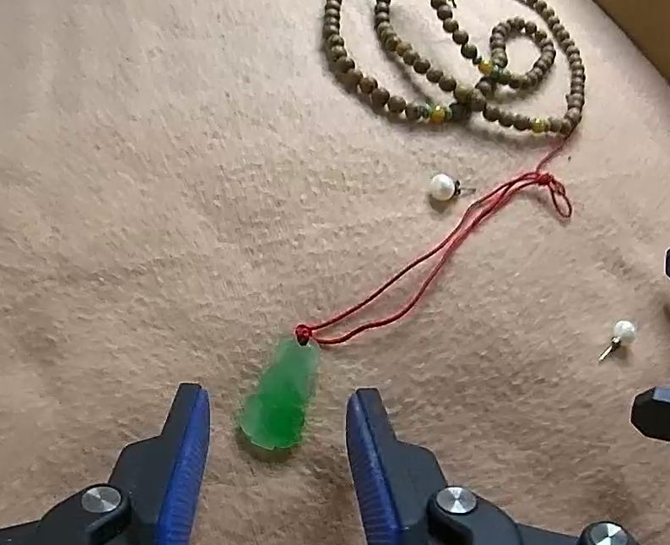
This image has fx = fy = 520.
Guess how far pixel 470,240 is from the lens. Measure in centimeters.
16.3 cm
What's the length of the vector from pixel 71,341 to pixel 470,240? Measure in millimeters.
123 mm
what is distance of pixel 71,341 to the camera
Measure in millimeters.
125 mm
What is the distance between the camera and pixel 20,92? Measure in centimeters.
15.4 cm
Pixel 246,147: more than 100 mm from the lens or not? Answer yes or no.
yes
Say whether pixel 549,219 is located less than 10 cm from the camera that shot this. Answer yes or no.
no
